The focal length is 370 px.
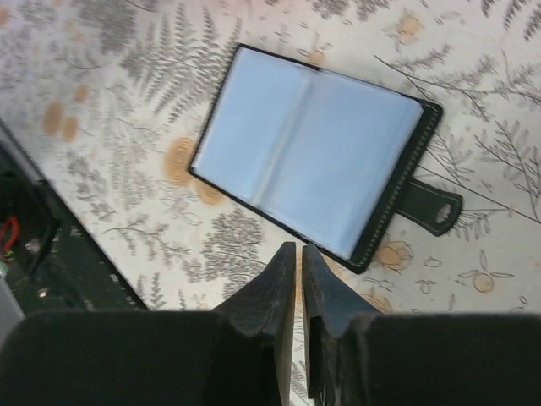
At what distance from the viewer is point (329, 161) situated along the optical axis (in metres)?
0.21

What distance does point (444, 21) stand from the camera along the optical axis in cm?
19.6

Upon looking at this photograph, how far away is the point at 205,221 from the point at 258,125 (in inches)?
3.28

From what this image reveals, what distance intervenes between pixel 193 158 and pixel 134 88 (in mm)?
119

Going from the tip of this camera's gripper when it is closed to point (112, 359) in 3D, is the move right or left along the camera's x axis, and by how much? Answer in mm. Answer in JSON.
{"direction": "left", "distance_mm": 25}

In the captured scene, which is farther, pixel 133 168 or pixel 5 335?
pixel 133 168

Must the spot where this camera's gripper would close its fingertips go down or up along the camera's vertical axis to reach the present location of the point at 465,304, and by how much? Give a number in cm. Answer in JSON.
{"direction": "down", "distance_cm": 3.1}

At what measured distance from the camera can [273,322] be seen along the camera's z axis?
7.8 cm

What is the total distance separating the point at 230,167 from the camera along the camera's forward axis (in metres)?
0.26

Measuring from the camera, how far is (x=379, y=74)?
21.4 cm

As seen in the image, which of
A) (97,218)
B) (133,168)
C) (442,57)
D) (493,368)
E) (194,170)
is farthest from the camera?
(97,218)

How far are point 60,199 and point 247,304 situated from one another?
37.9cm

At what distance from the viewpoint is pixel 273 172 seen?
0.778 feet

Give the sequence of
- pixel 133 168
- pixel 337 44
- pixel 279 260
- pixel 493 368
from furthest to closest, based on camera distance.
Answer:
pixel 133 168
pixel 337 44
pixel 279 260
pixel 493 368

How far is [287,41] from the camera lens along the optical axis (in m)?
0.25

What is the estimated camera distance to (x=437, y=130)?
0.19 metres

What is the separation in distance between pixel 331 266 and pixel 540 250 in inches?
4.20

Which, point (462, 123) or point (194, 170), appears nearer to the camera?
point (462, 123)

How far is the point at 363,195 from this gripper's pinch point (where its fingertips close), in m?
0.07

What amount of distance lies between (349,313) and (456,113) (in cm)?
15.5

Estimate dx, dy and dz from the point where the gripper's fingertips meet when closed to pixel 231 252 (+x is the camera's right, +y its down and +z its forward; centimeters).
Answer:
(-3.9, 1.5, 11.4)

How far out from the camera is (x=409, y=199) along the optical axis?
0.640 feet

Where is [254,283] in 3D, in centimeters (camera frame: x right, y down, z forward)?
(-0.4, 2.2, 9.9)

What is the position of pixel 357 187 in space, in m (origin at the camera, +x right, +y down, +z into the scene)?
(0.049, -0.009, 0.204)

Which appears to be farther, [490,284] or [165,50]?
[165,50]

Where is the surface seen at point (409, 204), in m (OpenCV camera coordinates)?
(0.076, 0.001, 0.195)

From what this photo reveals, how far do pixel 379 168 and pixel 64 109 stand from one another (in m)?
0.36
